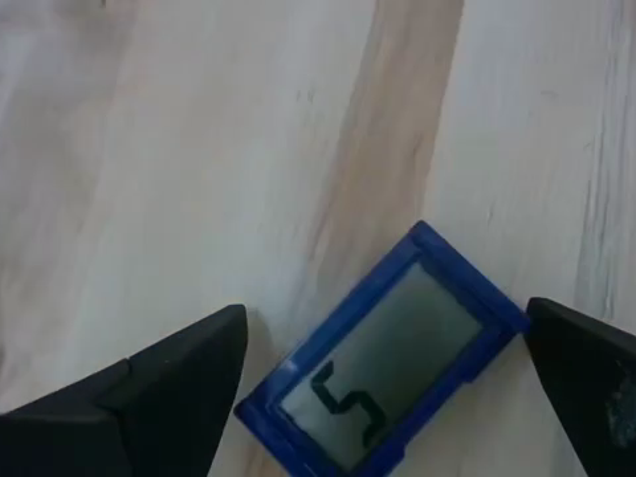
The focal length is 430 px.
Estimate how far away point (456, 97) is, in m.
0.13
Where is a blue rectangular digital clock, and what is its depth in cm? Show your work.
Pixel: (424, 322)
Edge pixels: (329, 316), (431, 417)
Size in the image = √((431 − 329)² + (417 − 316)²) = 144 px
Physical size ≈ 3.3 cm
Depth = focal length × physical size / size in the image = 430 × 3.3 / 144 = 9.9 cm
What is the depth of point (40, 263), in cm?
12.5
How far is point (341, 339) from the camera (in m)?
0.10
